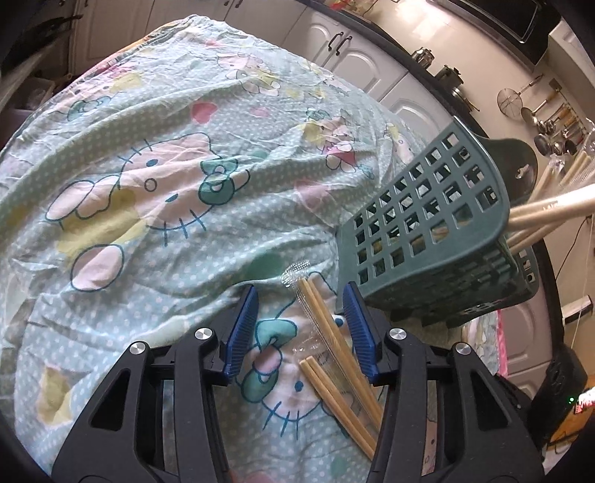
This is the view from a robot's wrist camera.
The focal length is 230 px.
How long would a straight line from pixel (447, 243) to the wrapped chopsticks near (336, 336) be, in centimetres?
roughly 8.1 centimetres
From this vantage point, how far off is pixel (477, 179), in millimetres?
It's 77 millimetres away.
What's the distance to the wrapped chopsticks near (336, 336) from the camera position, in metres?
Estimated at 0.126 metres.
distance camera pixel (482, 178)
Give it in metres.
That's 0.075 metres.
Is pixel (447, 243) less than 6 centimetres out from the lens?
Nope.
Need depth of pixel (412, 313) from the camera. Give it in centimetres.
Looks like 16.1 centimetres.
